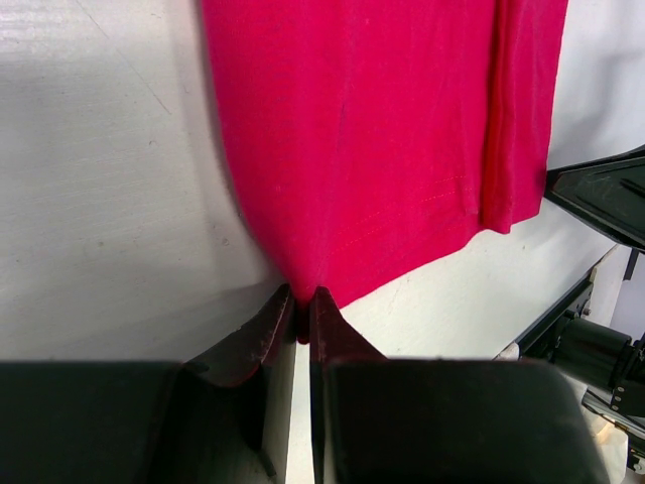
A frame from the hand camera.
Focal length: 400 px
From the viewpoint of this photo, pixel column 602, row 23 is 0.286 metres away.
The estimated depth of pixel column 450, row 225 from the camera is 0.208 metres.
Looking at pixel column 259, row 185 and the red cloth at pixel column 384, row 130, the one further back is the red cloth at pixel column 384, row 130.
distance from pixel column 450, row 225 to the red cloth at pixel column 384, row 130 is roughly 0.077 metres
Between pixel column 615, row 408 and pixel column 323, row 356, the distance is 0.431 metres.
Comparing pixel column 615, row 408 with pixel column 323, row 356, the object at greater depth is pixel column 615, row 408.
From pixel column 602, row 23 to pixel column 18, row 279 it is 0.381 metres.
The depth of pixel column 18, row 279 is 0.092 metres.
